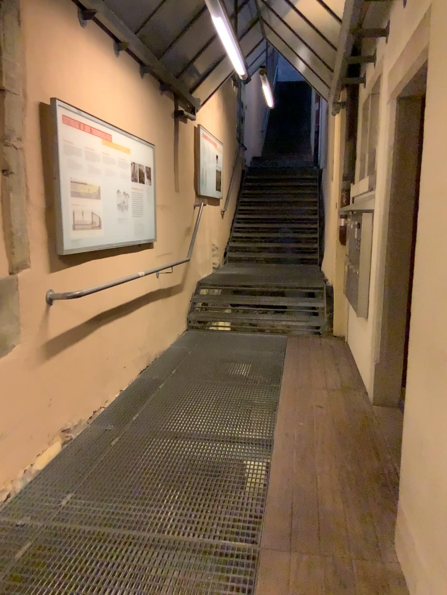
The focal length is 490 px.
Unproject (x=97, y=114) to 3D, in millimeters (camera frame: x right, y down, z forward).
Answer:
(-875, -1243, 3453)

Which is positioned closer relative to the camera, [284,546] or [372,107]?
[284,546]

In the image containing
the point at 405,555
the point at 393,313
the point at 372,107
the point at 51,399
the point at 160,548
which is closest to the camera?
the point at 405,555

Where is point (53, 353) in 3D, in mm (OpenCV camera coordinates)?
(-998, 369, 2908)

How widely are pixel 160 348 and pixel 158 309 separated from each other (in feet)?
1.35

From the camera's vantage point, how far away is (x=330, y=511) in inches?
88.7

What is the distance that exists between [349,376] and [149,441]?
199cm

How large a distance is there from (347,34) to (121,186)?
6.67 feet

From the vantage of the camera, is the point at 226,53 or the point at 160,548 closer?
the point at 160,548

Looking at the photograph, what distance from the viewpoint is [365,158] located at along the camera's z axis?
13.0 feet

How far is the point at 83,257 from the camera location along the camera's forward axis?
325cm

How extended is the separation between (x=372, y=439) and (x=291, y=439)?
0.49m

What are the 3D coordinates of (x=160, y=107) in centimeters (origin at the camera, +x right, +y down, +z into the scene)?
(-60, -180, 480)

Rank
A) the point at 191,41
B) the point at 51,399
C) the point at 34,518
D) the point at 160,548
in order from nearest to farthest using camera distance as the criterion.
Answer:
the point at 160,548
the point at 34,518
the point at 51,399
the point at 191,41

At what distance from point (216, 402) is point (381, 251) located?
1647 millimetres

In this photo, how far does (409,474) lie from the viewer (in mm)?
1733

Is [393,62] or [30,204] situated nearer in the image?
[30,204]

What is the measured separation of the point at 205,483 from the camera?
8.14 ft

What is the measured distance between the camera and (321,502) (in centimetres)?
232

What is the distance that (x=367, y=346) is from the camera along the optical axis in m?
3.81

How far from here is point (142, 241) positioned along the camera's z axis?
4246 mm

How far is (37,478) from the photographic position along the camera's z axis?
2482mm

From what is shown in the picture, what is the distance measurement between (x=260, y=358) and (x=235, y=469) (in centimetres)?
209
